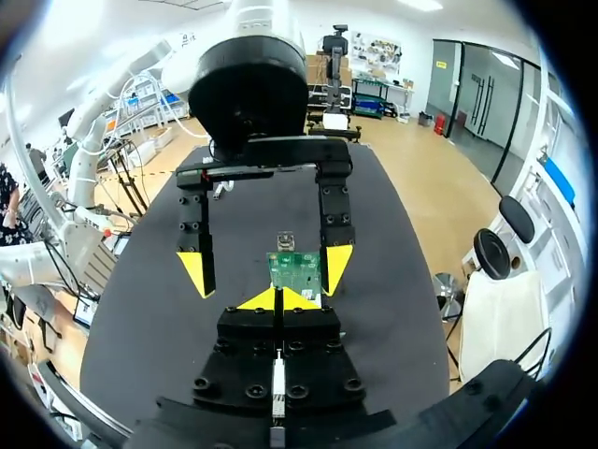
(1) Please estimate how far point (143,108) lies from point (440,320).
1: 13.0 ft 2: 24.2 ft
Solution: 1
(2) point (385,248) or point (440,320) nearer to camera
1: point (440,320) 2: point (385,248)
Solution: 1
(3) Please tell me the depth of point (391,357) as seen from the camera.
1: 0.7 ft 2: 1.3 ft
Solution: 1
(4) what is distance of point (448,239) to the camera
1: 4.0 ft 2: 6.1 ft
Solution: 1
